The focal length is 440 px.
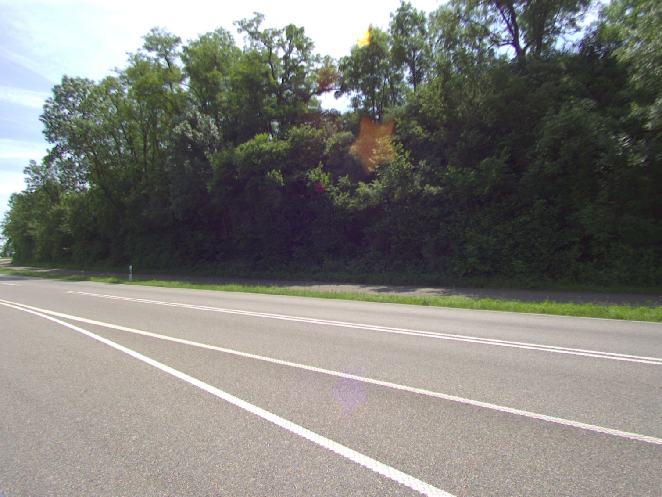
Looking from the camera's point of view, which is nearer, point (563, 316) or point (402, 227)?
point (563, 316)

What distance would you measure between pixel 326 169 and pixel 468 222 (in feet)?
35.5

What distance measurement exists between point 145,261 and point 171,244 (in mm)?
4334

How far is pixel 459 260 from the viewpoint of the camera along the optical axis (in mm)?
20044

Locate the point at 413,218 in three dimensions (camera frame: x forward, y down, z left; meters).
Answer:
(21.79, -1.44, -4.06)

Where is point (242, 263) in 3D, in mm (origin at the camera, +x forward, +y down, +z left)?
(30022, 1015, 6130)

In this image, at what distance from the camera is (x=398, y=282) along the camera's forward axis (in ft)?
69.2

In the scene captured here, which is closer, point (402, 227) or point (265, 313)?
point (265, 313)

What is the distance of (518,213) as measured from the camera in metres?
19.1

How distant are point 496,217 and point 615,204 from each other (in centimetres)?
433

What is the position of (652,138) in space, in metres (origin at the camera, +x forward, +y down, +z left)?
(16.21, -3.80, -11.48)

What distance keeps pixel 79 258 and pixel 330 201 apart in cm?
3982

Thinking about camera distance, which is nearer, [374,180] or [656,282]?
[656,282]

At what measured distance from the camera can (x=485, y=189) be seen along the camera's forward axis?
18982mm

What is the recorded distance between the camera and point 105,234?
44520 mm

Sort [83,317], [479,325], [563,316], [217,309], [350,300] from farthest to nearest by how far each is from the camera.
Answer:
[350,300]
[217,309]
[83,317]
[563,316]
[479,325]

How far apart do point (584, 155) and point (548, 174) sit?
1.40 m

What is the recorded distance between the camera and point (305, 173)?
26461 millimetres

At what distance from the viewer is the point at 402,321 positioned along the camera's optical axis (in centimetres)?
946

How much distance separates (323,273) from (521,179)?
11.0 metres

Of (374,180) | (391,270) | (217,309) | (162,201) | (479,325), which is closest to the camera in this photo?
(479,325)

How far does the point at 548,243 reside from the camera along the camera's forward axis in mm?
17876

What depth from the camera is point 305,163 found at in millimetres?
28910
